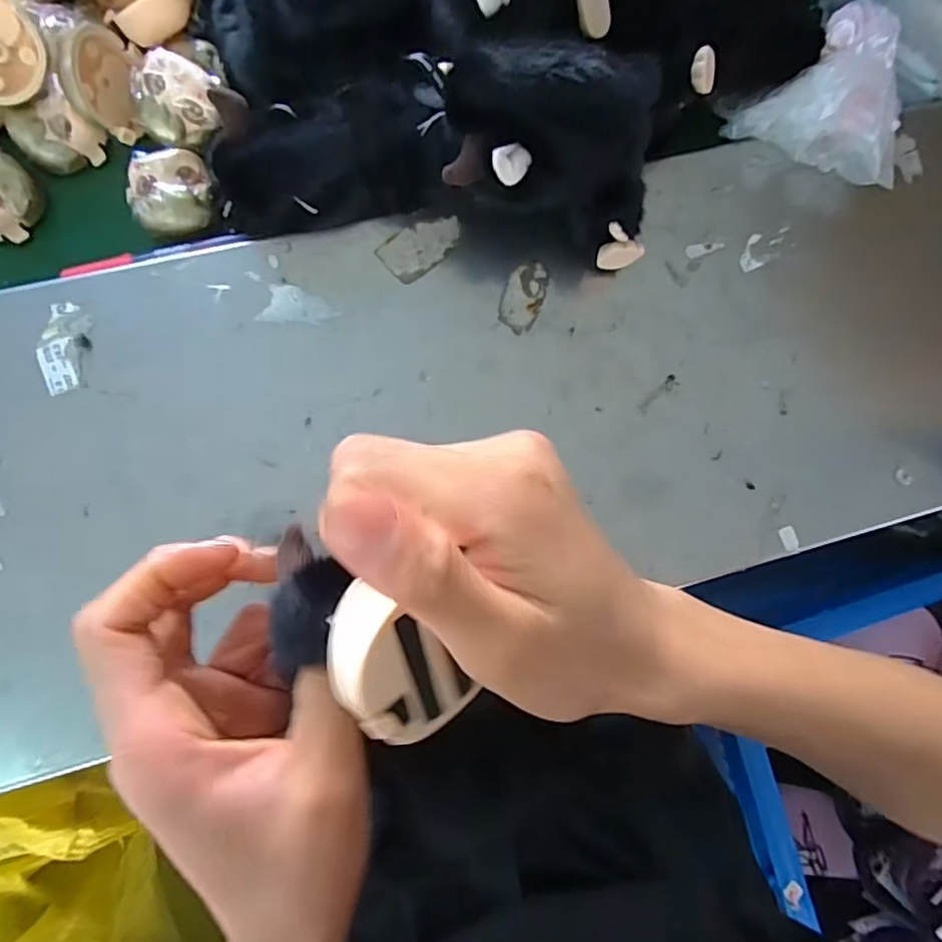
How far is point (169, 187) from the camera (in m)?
0.317
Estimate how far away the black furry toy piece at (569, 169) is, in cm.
29.2
